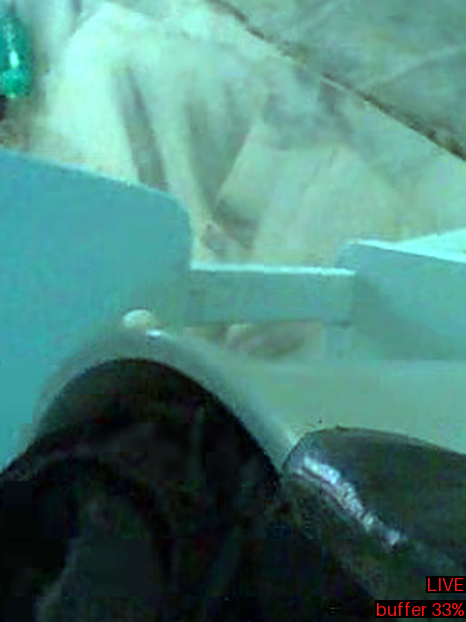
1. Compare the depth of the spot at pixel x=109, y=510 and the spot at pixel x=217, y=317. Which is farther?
The spot at pixel x=217, y=317.
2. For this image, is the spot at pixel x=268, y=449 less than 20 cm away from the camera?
No.
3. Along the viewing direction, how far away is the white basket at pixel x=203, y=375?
32.2 cm.
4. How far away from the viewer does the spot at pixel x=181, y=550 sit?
26.7 cm.
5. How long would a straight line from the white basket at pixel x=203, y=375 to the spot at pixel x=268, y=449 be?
4.9 cm.
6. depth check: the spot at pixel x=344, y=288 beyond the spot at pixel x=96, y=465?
Yes.
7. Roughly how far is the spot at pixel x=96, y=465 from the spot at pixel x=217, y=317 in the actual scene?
29.1 cm.
